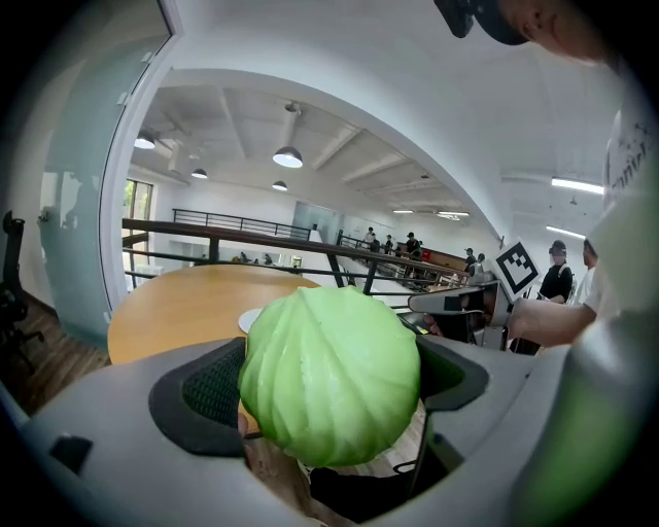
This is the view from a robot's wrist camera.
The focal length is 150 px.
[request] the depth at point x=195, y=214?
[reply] Maybe 5.00 m.
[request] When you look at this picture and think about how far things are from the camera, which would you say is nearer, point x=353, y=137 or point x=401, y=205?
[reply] That would be point x=353, y=137.
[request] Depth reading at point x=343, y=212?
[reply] Approximately 7.23 m.
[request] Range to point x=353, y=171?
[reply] About 5.81 m from the camera.
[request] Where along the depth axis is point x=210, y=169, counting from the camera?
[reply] Its depth is about 4.73 m.
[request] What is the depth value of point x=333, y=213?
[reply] Its depth is about 7.13 m.
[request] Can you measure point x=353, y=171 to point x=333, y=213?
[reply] roughly 2.12 m
